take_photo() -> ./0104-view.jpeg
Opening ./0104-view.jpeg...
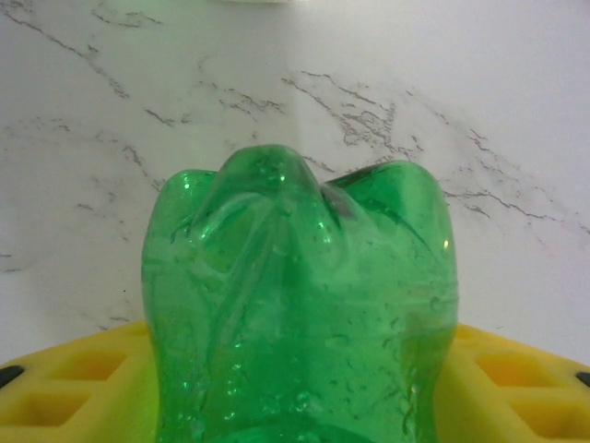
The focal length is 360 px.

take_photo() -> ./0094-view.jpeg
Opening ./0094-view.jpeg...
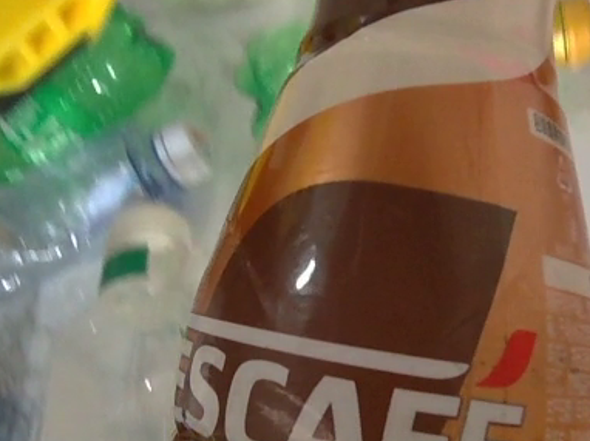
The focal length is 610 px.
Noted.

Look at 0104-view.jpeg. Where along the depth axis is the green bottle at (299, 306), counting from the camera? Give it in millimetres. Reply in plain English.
The green bottle at (299, 306) appears at a camera distance of 65 mm.
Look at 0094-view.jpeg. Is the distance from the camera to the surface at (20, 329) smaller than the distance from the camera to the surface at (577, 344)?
nope
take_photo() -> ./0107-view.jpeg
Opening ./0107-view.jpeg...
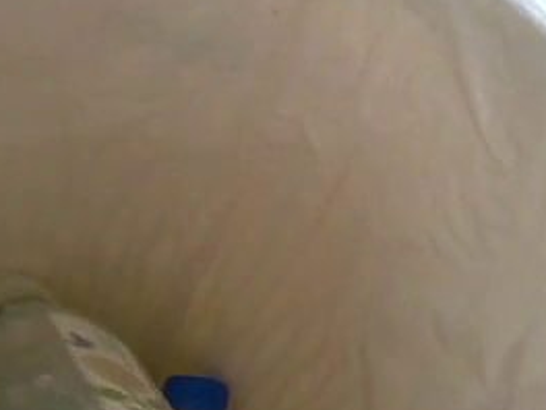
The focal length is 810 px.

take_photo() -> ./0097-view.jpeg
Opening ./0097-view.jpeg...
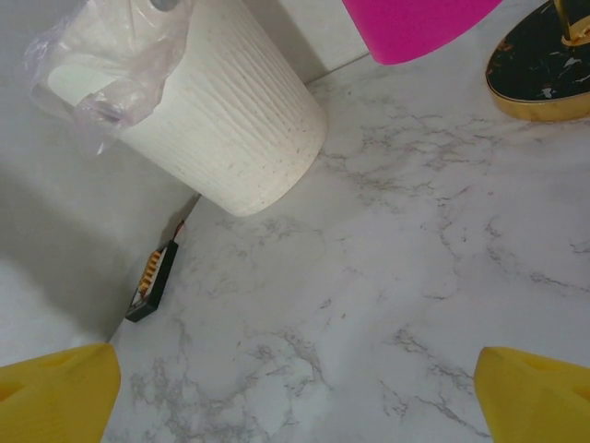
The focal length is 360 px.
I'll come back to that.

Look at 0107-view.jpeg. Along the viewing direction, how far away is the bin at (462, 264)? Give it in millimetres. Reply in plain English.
Looking through the camera, the bin at (462, 264) is about 234 mm away.
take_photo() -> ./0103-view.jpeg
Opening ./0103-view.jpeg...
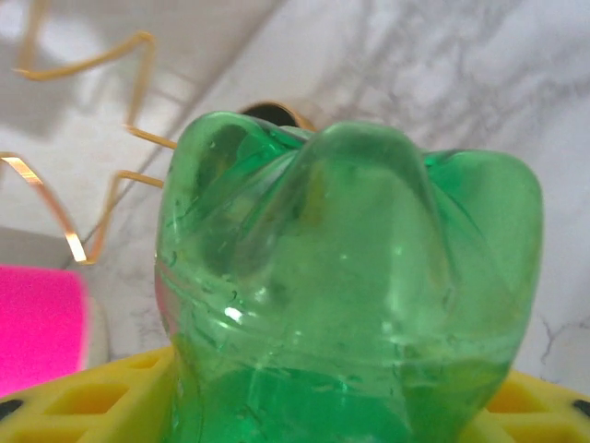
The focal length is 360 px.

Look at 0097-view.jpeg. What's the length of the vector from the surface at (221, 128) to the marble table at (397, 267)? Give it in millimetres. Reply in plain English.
As the crow flies, the surface at (221, 128) to the marble table at (397, 267) is 262 mm.
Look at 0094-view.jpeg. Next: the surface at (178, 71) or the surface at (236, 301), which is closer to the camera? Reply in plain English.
Comparing the surface at (178, 71) with the surface at (236, 301), the nearer to the camera is the surface at (236, 301).
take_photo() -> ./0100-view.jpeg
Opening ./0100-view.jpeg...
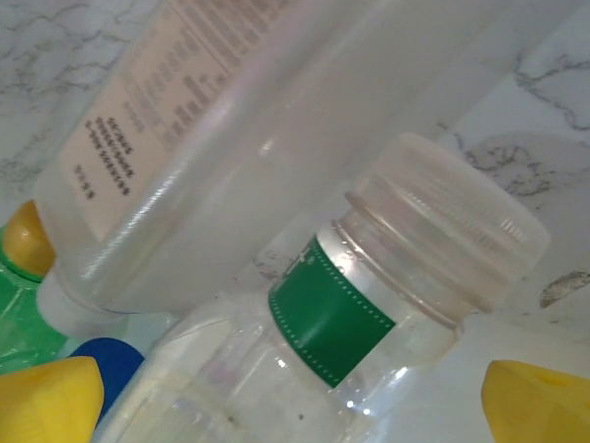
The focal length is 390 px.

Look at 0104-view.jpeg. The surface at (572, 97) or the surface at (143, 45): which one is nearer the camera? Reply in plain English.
In the depth comparison of the surface at (572, 97) and the surface at (143, 45), the closer one is the surface at (143, 45).
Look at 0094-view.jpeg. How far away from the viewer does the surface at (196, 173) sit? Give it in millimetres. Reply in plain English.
The camera depth at the surface at (196, 173) is 315 mm.
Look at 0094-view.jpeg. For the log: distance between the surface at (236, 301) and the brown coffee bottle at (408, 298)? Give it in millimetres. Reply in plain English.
Straight-line distance, the surface at (236, 301) to the brown coffee bottle at (408, 298): 18 mm.
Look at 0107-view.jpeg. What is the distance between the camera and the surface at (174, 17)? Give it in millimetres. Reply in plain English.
The camera sees the surface at (174, 17) at a depth of 246 mm.
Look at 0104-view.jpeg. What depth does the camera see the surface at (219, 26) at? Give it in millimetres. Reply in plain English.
The surface at (219, 26) has a depth from the camera of 111 mm.
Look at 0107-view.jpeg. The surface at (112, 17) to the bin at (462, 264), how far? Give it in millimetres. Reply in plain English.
The distance from the surface at (112, 17) to the bin at (462, 264) is 127 mm.
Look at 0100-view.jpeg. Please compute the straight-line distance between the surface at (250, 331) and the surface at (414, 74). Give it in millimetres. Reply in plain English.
A straight line from the surface at (250, 331) to the surface at (414, 74) would be 82 mm long.
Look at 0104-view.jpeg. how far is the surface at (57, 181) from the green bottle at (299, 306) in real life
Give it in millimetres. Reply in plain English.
Measured in 3D, the distance from the green bottle at (299, 306) to the surface at (57, 181) is 81 mm.
